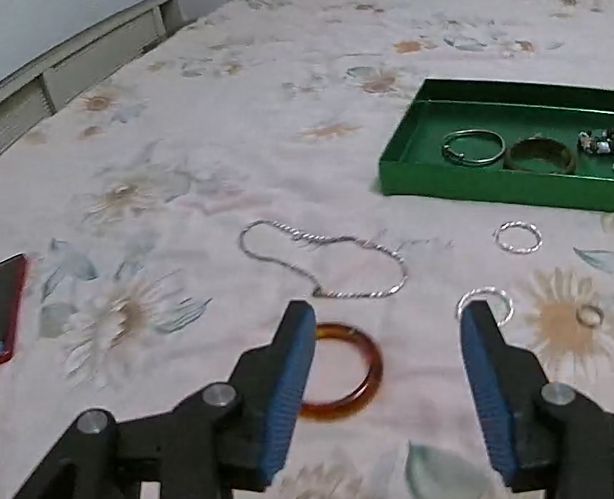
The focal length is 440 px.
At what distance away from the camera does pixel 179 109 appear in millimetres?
708

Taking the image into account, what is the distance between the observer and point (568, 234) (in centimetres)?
31.5

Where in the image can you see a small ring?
(590,316)

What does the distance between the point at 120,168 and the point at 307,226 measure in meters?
0.34

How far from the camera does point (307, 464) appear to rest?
0.24m

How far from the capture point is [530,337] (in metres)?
0.26

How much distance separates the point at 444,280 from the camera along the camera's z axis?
1.044 ft

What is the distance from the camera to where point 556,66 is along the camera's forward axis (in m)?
0.56

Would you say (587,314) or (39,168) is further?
(39,168)

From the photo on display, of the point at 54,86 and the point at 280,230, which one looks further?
the point at 54,86

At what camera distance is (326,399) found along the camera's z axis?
0.895ft

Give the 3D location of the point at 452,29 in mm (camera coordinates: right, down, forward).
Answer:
(284, -443, 771)

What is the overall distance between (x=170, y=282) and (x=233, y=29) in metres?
0.95

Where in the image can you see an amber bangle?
(348,374)

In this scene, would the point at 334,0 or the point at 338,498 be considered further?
the point at 334,0

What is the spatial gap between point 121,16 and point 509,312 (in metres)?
1.89

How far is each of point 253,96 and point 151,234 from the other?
336mm

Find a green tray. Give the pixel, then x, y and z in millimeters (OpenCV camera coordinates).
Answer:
[415,136], at (124, -130, 483)

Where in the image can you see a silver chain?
(322, 256)

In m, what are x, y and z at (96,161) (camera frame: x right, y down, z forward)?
(-0.329, -0.122, 0.614)

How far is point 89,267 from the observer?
43.7cm

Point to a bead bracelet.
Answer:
(607, 144)

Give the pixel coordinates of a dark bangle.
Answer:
(540, 155)
